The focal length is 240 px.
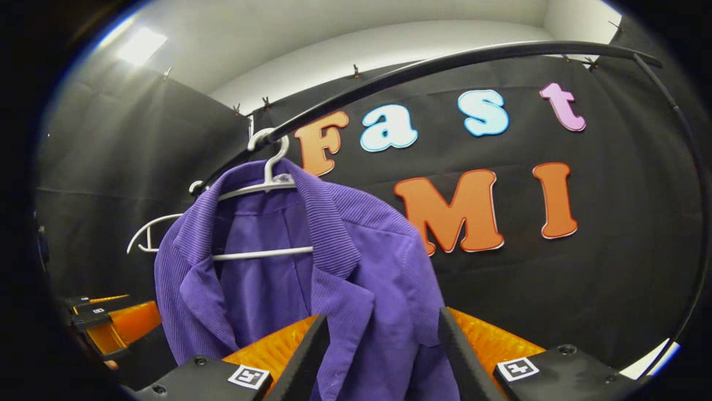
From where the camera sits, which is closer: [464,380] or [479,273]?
[464,380]

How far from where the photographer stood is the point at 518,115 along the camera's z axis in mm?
721

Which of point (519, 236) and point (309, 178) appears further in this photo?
point (519, 236)

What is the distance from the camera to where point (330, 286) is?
0.875 feet

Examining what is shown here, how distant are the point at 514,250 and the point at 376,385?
69.6 centimetres

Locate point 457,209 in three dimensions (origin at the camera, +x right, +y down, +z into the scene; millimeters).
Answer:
(359, 34, 775)

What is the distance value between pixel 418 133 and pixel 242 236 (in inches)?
31.68

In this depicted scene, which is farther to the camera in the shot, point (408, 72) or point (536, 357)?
point (408, 72)

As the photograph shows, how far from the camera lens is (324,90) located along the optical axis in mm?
1175

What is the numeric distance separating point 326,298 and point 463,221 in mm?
651

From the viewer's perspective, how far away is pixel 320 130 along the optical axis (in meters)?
1.107

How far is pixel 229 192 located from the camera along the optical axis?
0.317 metres

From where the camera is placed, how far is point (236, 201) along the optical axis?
0.321 m

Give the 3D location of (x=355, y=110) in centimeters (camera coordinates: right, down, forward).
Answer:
(-0.9, -49.4, 105.1)

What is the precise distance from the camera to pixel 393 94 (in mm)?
987

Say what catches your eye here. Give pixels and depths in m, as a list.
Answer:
- shirt [352, 295]: 0.264 m

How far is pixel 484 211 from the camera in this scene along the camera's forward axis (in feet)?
2.409

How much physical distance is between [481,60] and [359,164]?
31.32 inches
